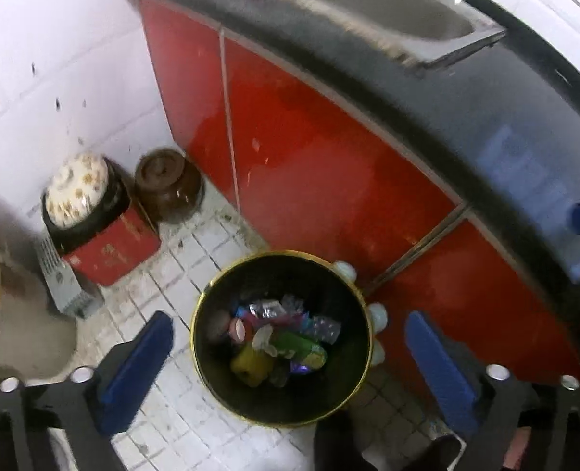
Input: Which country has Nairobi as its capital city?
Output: Kenya
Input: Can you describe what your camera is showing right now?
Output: I see a round dark container with assorted colourful items inside, standing on a tiled floor beside glossy red panels under a dark countertop with a metal sink, with a few other containers by a white wall.
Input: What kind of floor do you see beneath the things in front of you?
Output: The floor is covered in small, light-coloured tiles.
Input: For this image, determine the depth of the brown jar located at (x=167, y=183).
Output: Roughly 0.804 m
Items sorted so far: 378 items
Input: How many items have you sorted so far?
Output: I have sorted 378 items so far.
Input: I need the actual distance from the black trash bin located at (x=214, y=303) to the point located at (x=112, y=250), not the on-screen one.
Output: Roughly 0.496 m
